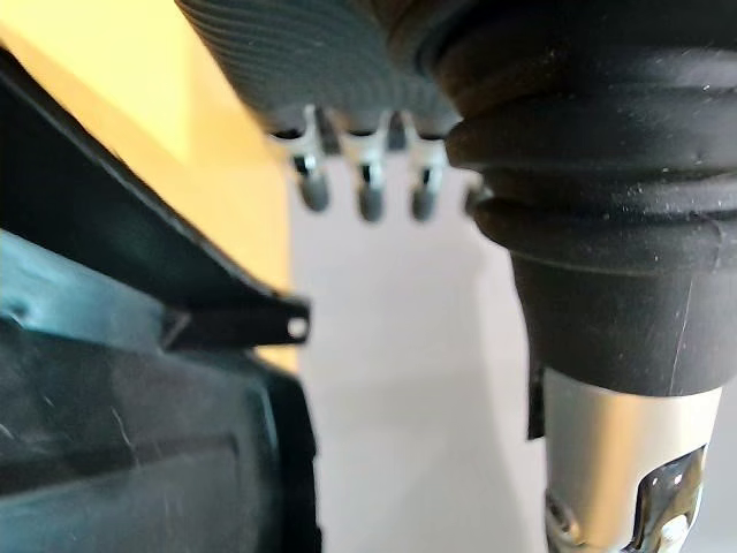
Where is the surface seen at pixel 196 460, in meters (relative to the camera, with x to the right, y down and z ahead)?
(-0.069, 0.065, 0.128)

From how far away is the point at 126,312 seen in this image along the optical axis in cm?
11.3

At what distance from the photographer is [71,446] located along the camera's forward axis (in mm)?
90

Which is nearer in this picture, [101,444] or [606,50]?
[606,50]

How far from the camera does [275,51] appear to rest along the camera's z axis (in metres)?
0.076

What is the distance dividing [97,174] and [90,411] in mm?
65

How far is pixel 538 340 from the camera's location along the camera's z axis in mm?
65

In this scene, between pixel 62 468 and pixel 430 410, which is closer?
pixel 62 468

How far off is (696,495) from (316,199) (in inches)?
5.91

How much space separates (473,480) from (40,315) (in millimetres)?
634

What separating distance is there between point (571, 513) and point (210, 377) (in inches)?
5.19

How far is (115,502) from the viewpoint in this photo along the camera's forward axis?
9.8 cm

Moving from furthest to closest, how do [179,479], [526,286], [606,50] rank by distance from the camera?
1. [179,479]
2. [526,286]
3. [606,50]

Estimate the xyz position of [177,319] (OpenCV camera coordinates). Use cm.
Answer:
(-7.8, 1.3, 13.3)

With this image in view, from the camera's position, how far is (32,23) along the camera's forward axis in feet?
0.260

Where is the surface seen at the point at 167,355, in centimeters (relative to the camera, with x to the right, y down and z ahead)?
(-7.9, 2.6, 12.7)

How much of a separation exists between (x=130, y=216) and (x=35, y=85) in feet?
0.111

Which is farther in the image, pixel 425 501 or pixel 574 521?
pixel 425 501

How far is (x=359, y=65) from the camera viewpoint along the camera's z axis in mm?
81

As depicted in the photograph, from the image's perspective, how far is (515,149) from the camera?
5.4cm

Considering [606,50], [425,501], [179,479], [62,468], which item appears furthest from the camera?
[425,501]

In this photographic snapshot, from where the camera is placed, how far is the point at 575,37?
0.147ft

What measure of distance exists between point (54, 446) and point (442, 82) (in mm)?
125
